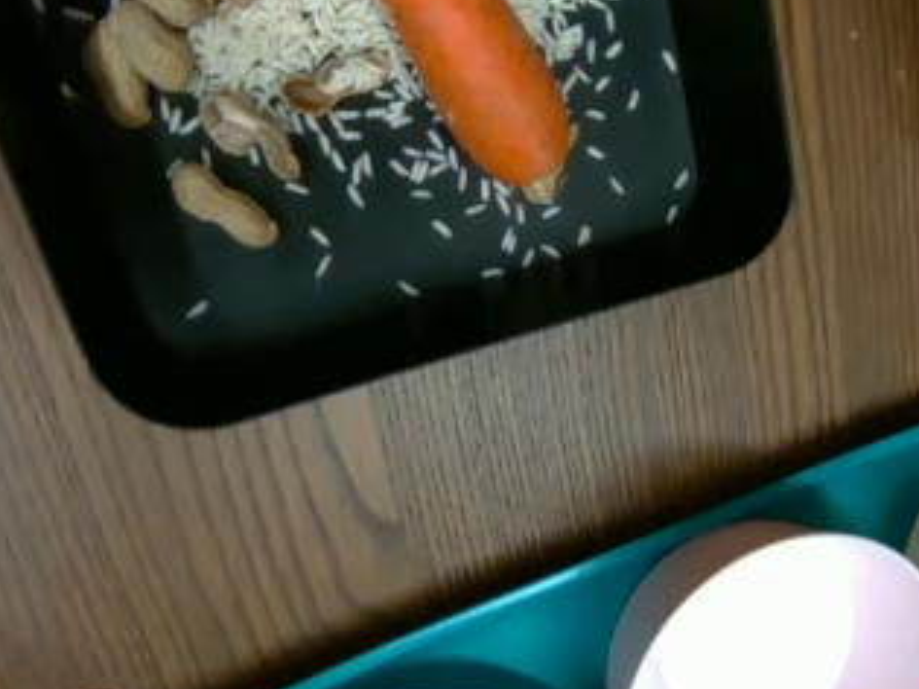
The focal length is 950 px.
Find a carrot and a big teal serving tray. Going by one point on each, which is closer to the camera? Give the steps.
Carrot: pixel (491, 83), depth ≈ 23.6 cm
Big teal serving tray: pixel (517, 652), depth ≈ 31.3 cm
Depths: 23.6 < 31.3
Answer: carrot
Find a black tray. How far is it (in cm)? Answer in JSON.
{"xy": [304, 331], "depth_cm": 26.5}
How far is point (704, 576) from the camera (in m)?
0.282
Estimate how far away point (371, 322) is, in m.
0.269
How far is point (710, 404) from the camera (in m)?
0.319
